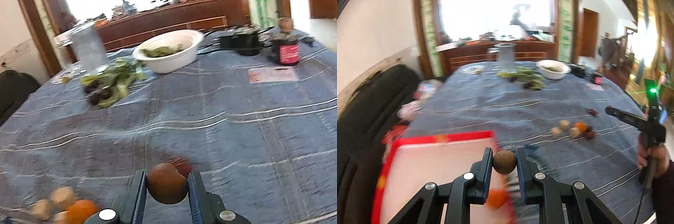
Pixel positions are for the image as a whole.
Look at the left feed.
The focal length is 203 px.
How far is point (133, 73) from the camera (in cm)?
44.5
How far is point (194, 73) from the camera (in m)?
0.369
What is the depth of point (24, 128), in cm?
40.0
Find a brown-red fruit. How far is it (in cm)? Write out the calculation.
Pixel: (168, 186)
Opposite edges: (153, 169), (180, 201)
Size in the image = √((180 − 153)² + (201 − 169)²) = 42 px
Physical size ≈ 2.5 cm
Depth = focal length × physical size ÷ size in the image = 203 × 2.5 ÷ 42 = 12.1 cm
